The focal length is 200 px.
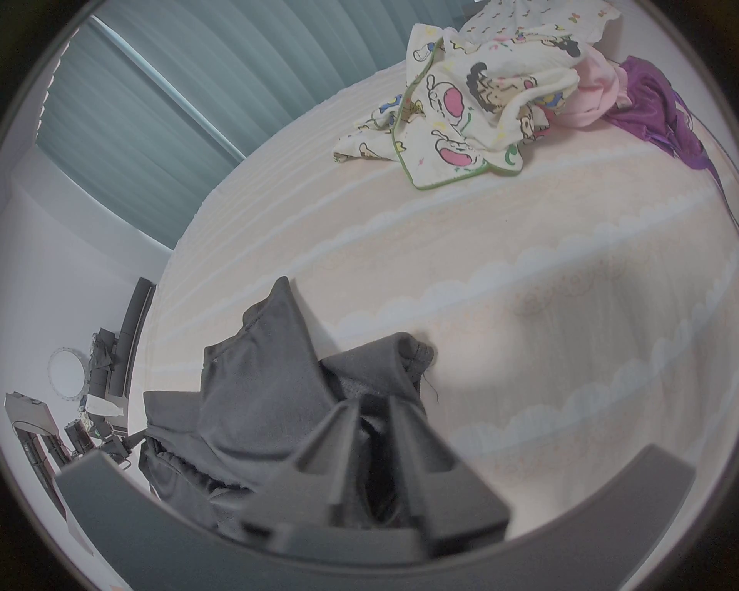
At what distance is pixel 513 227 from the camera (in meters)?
0.106

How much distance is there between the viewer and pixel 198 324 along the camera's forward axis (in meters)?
0.253

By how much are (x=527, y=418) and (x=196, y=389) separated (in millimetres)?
325

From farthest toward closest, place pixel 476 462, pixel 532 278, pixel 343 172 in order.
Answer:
pixel 343 172 → pixel 532 278 → pixel 476 462

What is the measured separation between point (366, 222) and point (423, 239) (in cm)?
5.6

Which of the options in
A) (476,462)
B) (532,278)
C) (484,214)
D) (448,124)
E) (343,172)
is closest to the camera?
(476,462)

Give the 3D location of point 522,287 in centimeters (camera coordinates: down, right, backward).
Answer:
(-0.5, 8.3, -9.1)

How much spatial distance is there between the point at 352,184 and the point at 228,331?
0.215 metres

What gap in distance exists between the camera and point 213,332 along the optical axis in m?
0.216

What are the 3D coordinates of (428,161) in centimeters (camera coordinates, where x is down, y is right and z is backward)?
(-11.4, 5.0, -14.6)

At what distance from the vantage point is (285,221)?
23.6cm

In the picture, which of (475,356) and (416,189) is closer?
(475,356)

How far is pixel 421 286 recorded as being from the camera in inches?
4.67

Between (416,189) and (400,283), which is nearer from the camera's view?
(400,283)

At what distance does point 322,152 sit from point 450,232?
0.981 ft

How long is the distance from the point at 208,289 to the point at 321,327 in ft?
0.918

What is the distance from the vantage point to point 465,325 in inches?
3.87

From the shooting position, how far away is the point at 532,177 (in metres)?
0.111

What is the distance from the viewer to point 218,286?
26.1 cm

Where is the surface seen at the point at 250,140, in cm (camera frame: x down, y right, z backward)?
(-107.9, -82.0, -103.5)

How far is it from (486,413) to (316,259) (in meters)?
0.165

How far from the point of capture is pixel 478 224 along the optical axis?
0.385 ft
